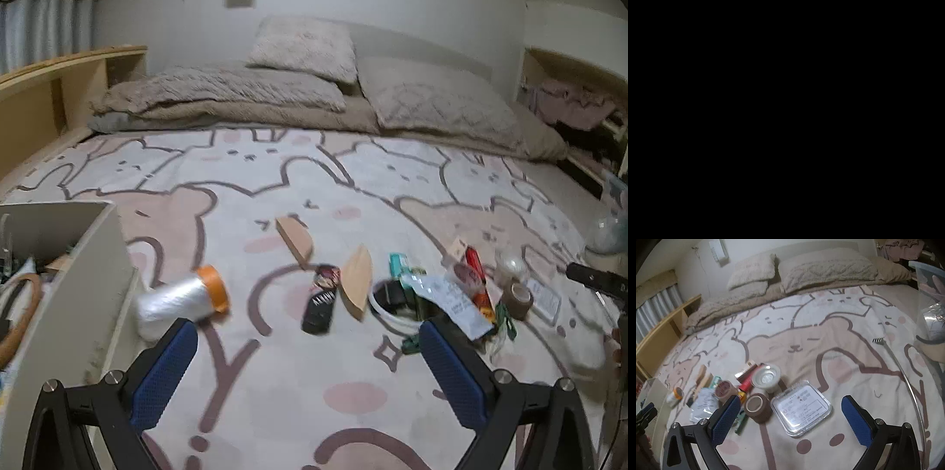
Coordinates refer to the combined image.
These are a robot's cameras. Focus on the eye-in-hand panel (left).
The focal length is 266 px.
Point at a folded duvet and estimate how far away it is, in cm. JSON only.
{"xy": [222, 96], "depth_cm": 65.2}
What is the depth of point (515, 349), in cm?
20.0
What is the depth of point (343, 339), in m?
0.220
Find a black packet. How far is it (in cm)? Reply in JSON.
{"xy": [320, 303], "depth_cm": 23.9}
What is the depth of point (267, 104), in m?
0.683
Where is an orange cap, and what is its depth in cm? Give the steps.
Position in the image: (212, 289)
Opposite edges: (204, 266), (226, 311)
Span in the image = √((226 − 204)² + (311 − 266)²) = 50 px
Physical span ≈ 4.4 cm
Distance = focal length × physical span ÷ span in the image = 266 × 4.4 ÷ 50 = 23.4 cm
